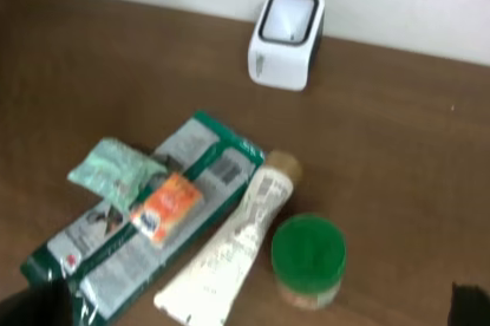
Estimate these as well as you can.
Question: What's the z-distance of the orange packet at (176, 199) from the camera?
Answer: 0.436 meters

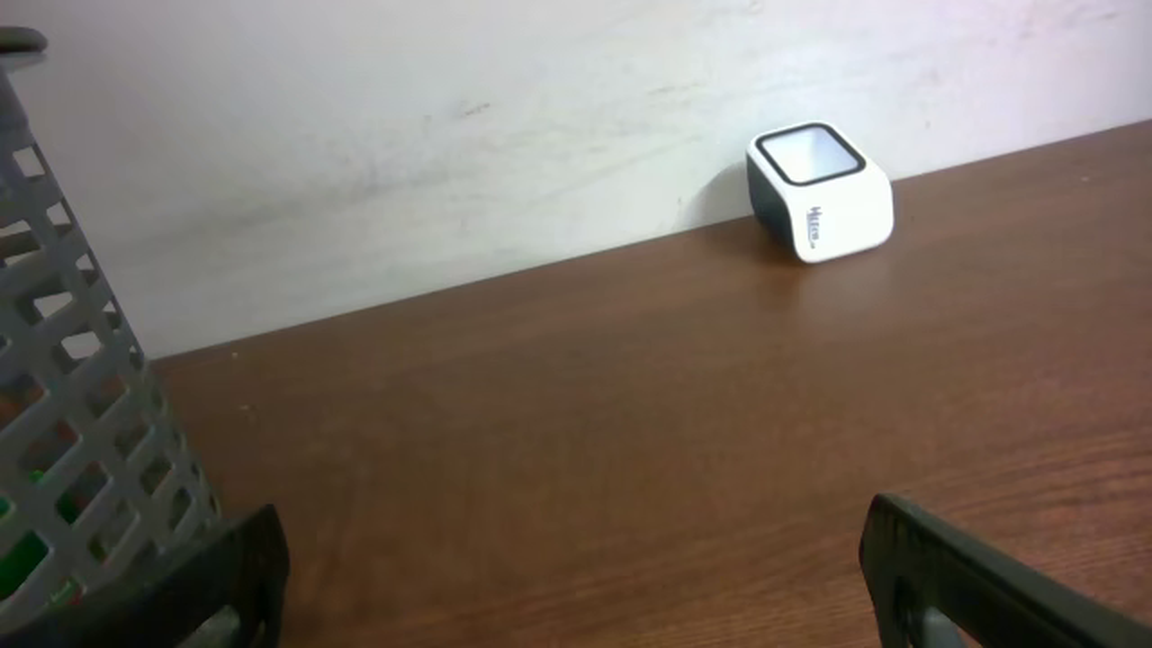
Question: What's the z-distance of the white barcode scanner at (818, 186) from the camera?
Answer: 0.488 meters

